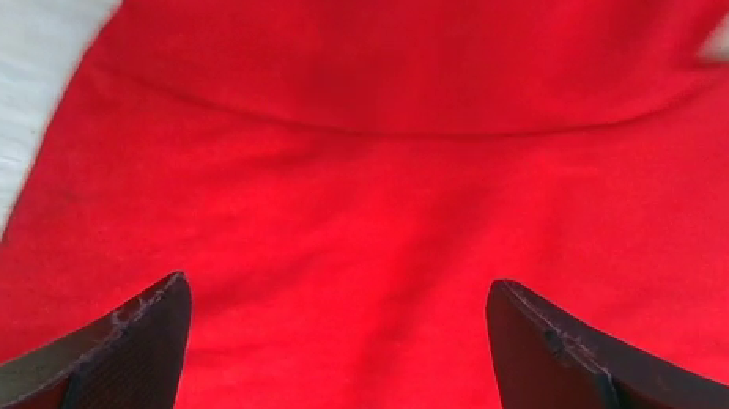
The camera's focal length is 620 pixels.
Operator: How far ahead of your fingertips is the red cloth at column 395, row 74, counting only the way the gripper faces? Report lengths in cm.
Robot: 7.7 cm
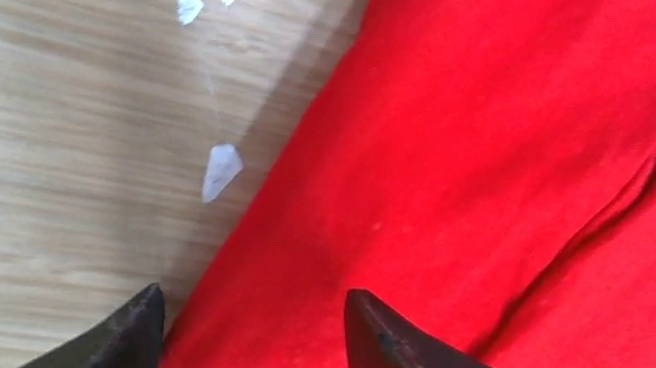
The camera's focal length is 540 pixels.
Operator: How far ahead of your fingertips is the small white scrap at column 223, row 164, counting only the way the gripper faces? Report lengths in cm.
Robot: 2.5 cm
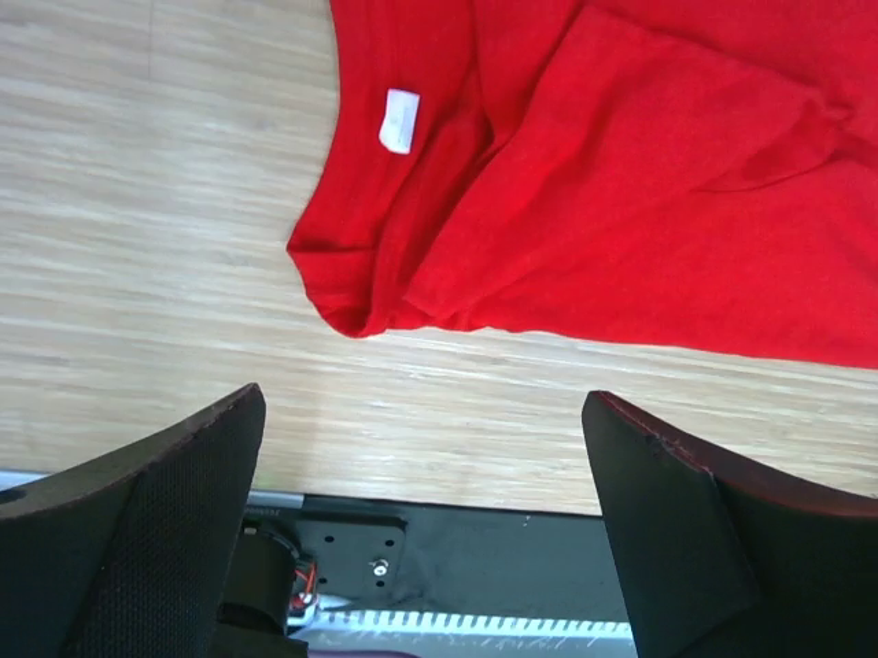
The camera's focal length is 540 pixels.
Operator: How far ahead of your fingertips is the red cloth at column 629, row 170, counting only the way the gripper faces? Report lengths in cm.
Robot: 15.6 cm
